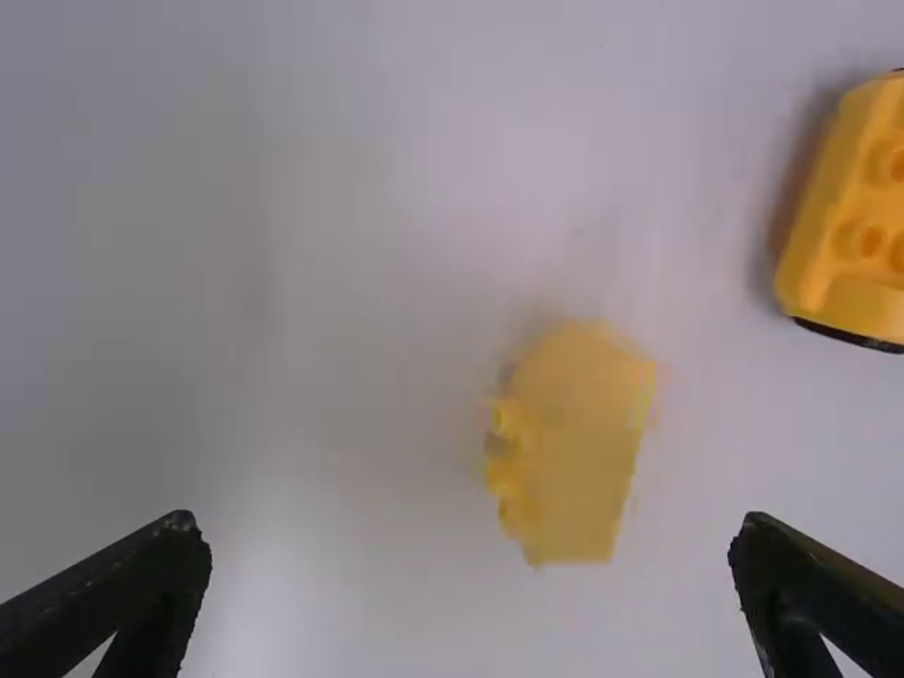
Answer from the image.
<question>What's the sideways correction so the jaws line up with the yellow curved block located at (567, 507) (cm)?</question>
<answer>2.0 centimeters right</answer>
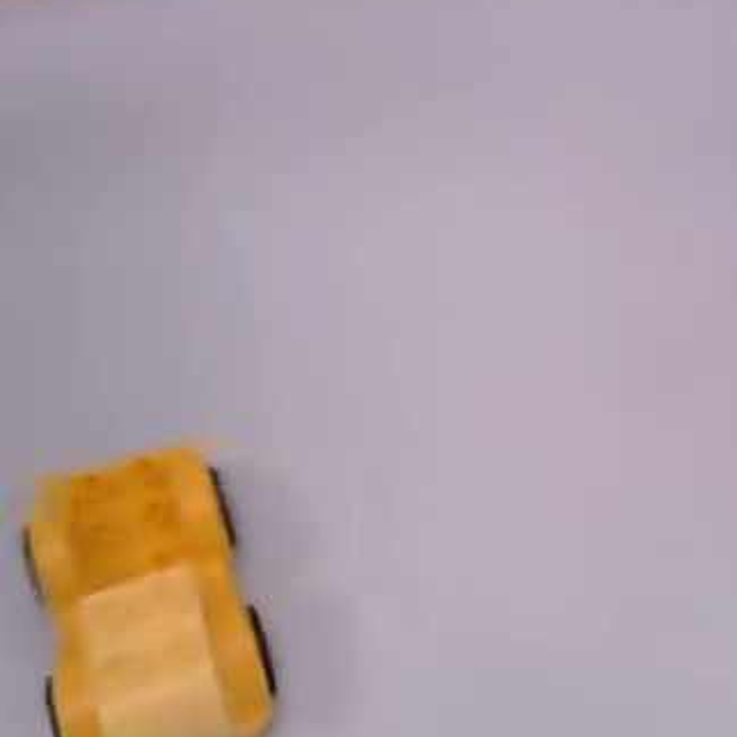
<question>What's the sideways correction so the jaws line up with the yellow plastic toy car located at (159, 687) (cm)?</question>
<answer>6.6 centimeters left</answer>
